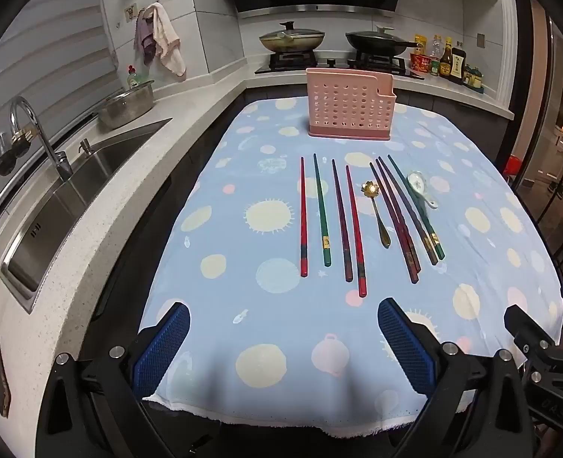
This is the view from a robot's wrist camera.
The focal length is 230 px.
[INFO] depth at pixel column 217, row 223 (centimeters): 31.5
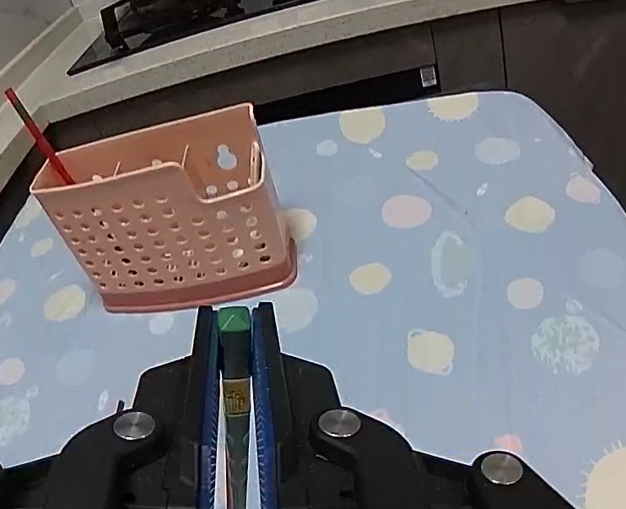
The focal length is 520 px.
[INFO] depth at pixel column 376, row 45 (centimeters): 77.3
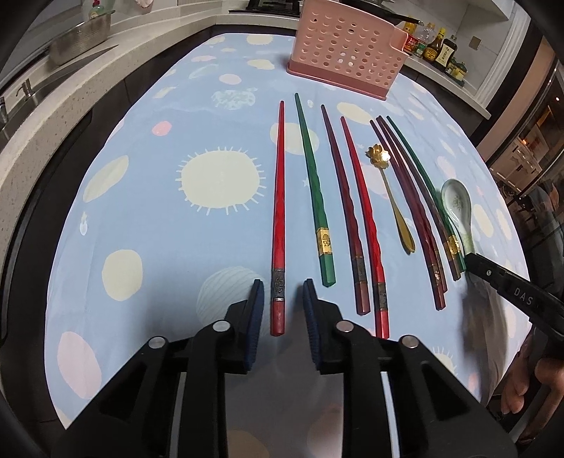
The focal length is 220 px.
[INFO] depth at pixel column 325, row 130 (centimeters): 21.4
